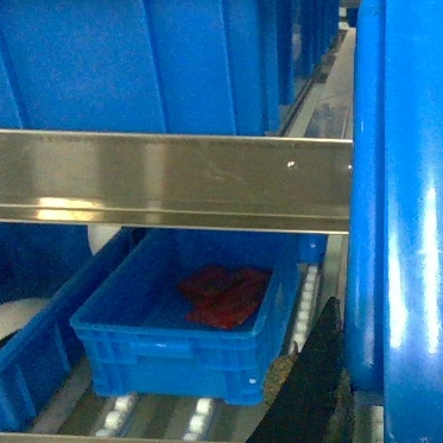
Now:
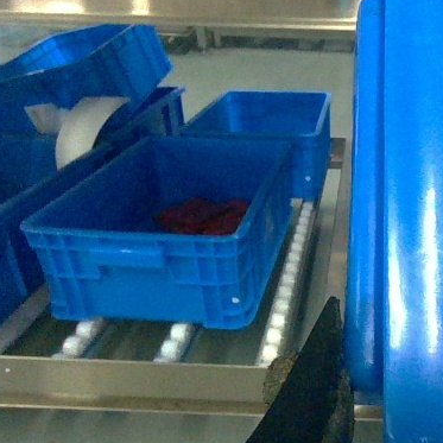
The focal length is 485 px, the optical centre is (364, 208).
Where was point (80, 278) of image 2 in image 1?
[119, 364]
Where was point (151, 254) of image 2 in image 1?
[182, 348]
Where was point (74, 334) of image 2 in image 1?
[113, 409]
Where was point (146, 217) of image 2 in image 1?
[169, 286]
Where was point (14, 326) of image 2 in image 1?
[63, 403]
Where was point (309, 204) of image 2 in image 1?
[314, 268]
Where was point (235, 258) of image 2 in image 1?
[253, 349]
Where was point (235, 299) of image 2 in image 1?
[252, 380]
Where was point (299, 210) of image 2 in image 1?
[305, 275]
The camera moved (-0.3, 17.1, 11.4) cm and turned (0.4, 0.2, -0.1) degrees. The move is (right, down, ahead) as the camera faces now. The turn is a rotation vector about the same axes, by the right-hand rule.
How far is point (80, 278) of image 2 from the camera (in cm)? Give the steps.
Match in image 1: (119, 364)
Lens distortion: small
With the camera's turn undone = (119, 364) rotated by (-0.4, -0.2, 0.1) degrees = (116, 368)
Disparity in y = 368 - 278 = 90 px
Pixels from centre = 368 - 208 = 160 px
Depth = (focal length * move down - pixels from centre * move ahead) / disparity = (485 * 17.1 - 160 * 11.4) / 90 = (8293.5 - 1824) / 90 = 6469.5 / 90 = 71.9 cm
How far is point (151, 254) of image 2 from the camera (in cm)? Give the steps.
Match in image 1: (182, 348)
Lens distortion: small
With the camera's turn undone = (182, 348) rotated by (-0.4, -0.2, 0.1) degrees = (179, 352)
Disparity in y = 352 - 254 = 98 px
Pixels from centre = 352 - 208 = 144 px
Depth = (focal length * move down - pixels from centre * move ahead) / disparity = (485 * 17.1 - 144 * 11.4) / 98 = (8293.5 - 1641.6) / 98 = 6651.9 / 98 = 67.9 cm
